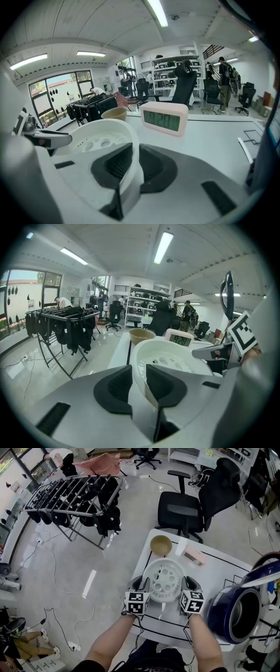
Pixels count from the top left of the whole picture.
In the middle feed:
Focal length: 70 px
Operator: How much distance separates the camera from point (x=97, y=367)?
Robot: 97.7 cm
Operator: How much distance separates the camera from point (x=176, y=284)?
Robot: 275.1 cm
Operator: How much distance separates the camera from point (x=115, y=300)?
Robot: 206.9 cm
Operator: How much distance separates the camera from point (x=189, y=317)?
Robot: 226.2 cm
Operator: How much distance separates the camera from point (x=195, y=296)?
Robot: 355.2 cm
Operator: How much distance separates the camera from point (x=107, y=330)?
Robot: 236.0 cm
